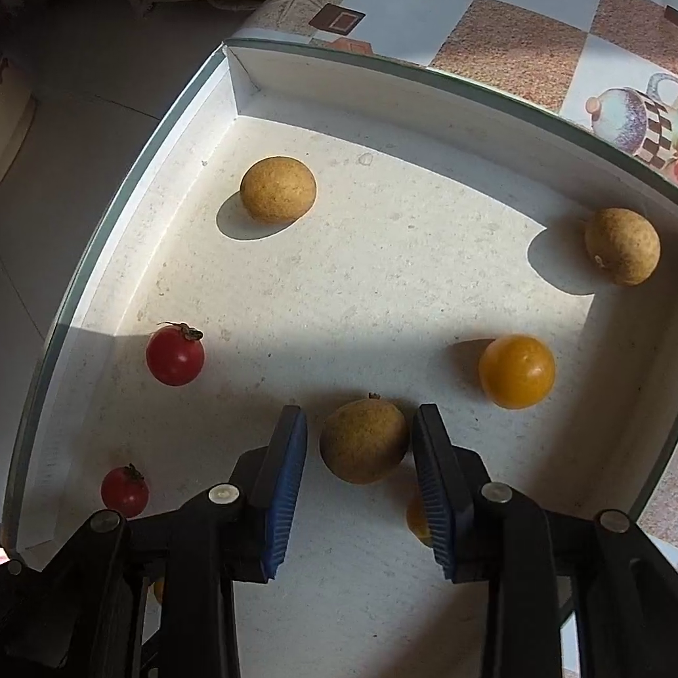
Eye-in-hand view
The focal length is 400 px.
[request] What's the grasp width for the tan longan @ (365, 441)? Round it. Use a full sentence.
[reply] The tan longan @ (365, 441) has a width of 0.03 metres.
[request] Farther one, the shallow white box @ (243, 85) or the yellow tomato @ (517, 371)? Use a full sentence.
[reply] Between the shallow white box @ (243, 85) and the yellow tomato @ (517, 371), the object deeper in the scene is the shallow white box.
